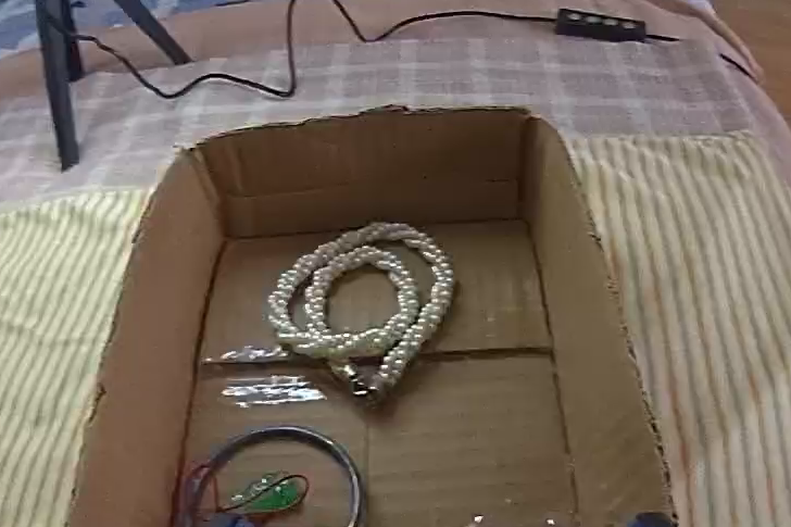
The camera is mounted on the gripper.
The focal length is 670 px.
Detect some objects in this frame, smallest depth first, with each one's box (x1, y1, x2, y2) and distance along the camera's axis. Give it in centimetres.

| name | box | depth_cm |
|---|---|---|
| green pendant | [222, 473, 307, 516] | 24.0 |
| white pearl necklace | [266, 222, 455, 396] | 28.6 |
| black power strip | [554, 8, 649, 42] | 44.9 |

